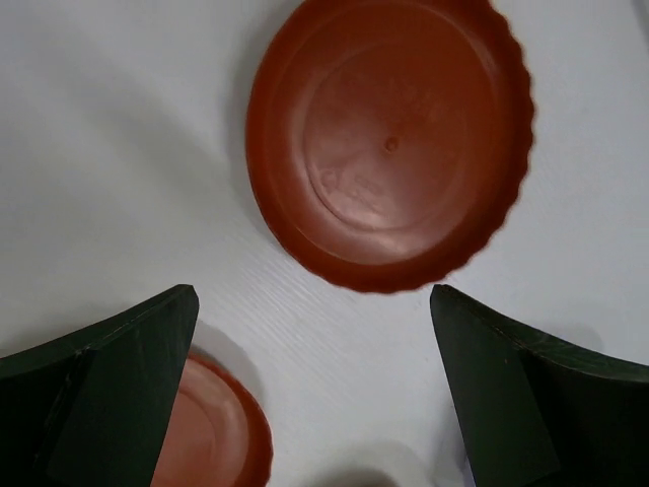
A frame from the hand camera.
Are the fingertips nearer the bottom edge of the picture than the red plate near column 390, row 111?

yes

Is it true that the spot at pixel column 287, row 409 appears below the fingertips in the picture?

yes

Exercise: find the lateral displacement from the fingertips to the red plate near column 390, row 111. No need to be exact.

4 cm to the right

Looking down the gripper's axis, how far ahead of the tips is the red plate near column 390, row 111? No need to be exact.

13 cm

